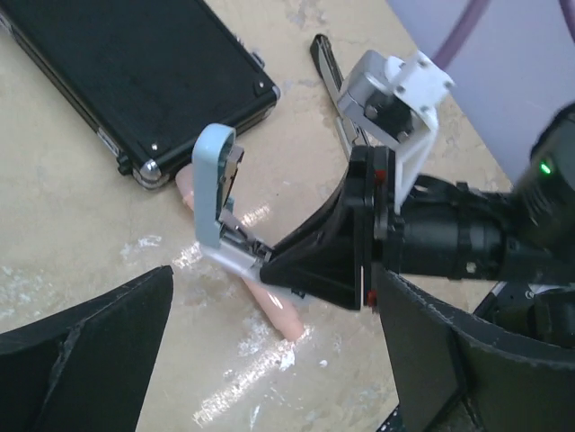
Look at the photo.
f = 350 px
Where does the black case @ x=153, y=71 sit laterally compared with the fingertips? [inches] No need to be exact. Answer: 6 in to the left.
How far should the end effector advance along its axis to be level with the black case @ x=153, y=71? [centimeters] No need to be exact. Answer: ~30 cm.
